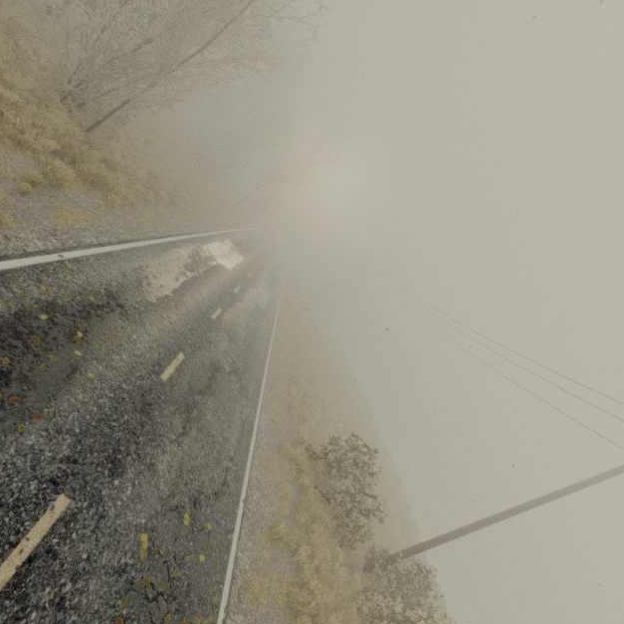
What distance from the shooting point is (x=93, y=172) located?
10376 millimetres

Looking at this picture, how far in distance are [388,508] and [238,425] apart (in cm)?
1603

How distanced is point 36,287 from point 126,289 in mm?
2582

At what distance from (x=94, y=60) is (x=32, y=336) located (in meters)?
11.1

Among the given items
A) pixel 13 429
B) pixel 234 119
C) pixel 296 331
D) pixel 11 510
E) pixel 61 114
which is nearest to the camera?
pixel 11 510

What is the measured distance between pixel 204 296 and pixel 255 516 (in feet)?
27.2

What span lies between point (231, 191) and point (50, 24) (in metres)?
25.9

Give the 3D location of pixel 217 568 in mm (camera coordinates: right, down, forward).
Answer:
(-1865, 5034, 6265)

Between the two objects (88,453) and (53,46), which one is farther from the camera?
(53,46)

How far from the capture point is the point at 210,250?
1806 cm

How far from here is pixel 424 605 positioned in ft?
34.9

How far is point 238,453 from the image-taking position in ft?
30.0

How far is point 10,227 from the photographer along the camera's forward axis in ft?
22.0

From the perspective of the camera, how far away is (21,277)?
238 inches

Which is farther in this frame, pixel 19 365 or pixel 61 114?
pixel 61 114

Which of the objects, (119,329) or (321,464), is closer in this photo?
(119,329)

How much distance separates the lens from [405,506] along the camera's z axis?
25.3 metres

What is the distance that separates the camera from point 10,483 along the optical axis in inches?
160

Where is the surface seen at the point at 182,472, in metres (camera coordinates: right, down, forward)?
(-2.74, 3.38, 6.73)

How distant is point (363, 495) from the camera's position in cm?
1253

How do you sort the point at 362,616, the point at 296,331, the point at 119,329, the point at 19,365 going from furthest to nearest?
the point at 296,331 → the point at 362,616 → the point at 119,329 → the point at 19,365

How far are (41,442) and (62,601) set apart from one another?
6.59 feet
